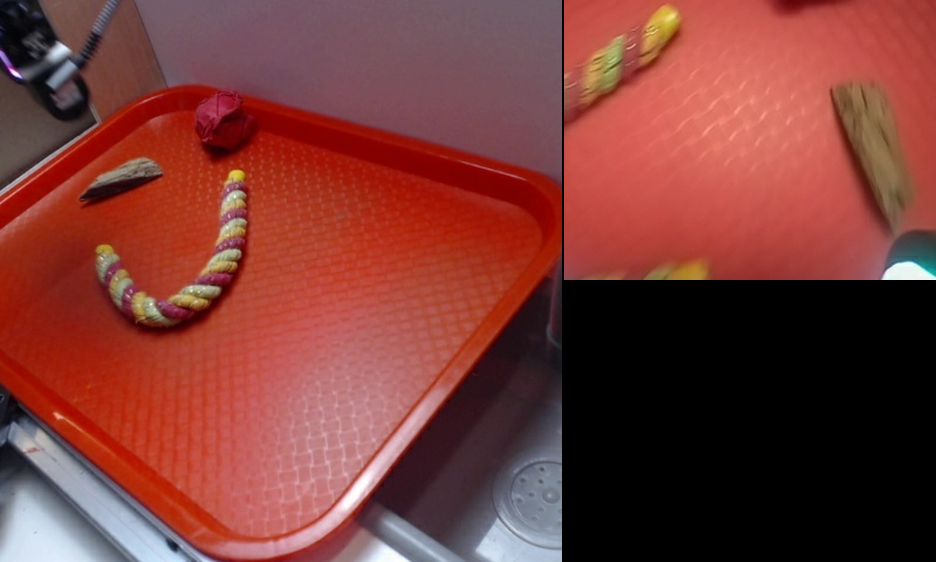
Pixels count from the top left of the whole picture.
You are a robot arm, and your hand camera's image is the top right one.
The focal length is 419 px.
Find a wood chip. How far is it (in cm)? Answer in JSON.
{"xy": [874, 148], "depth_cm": 17.6}
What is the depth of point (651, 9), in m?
0.197
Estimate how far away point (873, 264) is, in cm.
18.2
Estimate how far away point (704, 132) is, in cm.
18.9
